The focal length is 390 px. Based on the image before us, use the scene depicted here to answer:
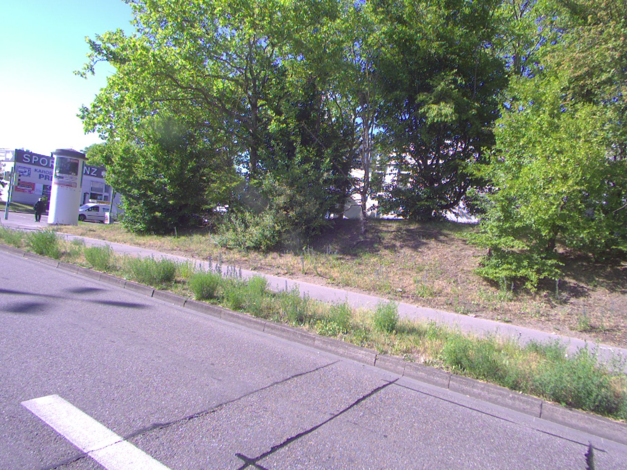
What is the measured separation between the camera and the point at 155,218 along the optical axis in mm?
17623

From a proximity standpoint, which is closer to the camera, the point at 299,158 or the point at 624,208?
the point at 624,208

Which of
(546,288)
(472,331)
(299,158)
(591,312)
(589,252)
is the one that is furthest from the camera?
(299,158)

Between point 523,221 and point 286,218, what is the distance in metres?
7.69

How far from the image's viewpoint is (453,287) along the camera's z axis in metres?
9.98

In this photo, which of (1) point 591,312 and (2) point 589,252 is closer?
(1) point 591,312

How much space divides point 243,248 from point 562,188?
10092mm

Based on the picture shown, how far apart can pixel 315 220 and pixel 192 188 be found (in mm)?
6066

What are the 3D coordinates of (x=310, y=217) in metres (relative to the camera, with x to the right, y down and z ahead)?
(-0.10, -0.58, 13.80)

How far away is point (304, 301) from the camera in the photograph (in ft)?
23.3

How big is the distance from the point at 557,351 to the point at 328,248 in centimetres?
887

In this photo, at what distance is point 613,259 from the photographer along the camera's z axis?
1013cm

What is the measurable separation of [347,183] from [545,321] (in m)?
10.4

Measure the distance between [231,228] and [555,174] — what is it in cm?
1069

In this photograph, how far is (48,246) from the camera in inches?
441

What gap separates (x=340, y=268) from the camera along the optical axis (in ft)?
38.7

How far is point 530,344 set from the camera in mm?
5826

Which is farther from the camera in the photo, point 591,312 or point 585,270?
point 585,270

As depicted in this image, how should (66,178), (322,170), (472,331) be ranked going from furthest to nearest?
(66,178) > (322,170) > (472,331)

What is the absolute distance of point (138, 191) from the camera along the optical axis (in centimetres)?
1729

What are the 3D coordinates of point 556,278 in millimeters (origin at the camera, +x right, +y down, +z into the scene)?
(5774, 990, 8839)

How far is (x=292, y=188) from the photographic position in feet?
48.2

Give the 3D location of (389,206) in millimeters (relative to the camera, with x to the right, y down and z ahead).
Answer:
(3000, -1064, 15105)
